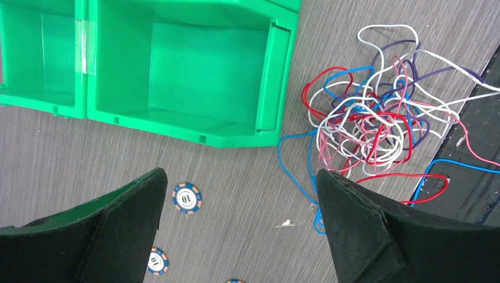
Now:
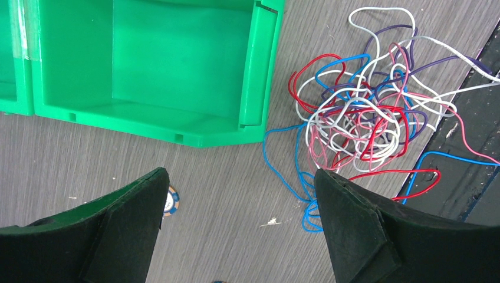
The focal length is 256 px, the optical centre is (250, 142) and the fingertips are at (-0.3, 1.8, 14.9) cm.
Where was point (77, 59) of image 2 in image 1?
[122, 73]
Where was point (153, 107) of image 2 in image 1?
[181, 114]
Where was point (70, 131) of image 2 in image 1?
[111, 135]
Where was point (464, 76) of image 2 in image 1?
[472, 87]
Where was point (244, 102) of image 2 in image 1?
[260, 109]
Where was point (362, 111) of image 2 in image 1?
[365, 117]
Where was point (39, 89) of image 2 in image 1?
[92, 97]
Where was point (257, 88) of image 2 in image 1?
[272, 97]
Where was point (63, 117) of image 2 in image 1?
[109, 120]
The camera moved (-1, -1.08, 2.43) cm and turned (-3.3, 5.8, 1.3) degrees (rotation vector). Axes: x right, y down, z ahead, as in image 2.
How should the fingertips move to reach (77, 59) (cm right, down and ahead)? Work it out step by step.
In image 1: (122, 73)
Lens distortion: small
Corrected for the turn = (122, 73) rotated by (3.3, -5.8, -1.3) degrees = (83, 56)
Disparity in x = 83 - 77 = 6 px, too small to triangulate
Estimated depth ≈ 21.8 cm
Right of the camera ≈ -14.9 cm
Down from the camera ≈ -7.1 cm
Offset = (right, down, depth) - fingertips = (-14.9, -7.1, 21.8) - (-0.3, 1.8, 14.9) = (-14.6, -8.9, 6.9) cm
Would the fingertips close on that exact spot? no
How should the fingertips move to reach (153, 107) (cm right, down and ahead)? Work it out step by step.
In image 1: (181, 114)
Lens distortion: small
Corrected for the turn = (181, 114) rotated by (3.3, -5.8, -1.3) degrees = (151, 100)
Disparity in y = 100 - 107 = -7 px, too small to triangulate
Estimated depth ≈ 25.4 cm
Right of the camera = (x - centre x) * depth / focal length = (153 - 250) * 25.4 / 256 = -9.6 cm
Down from the camera = (y - centre y) * depth / focal length = (107 - 142) * 25.4 / 256 = -3.5 cm
Offset = (right, down, depth) - fingertips = (-9.6, -3.5, 25.4) - (-0.3, 1.8, 14.9) = (-9.3, -5.3, 10.5) cm
Would the fingertips close on that exact spot? no
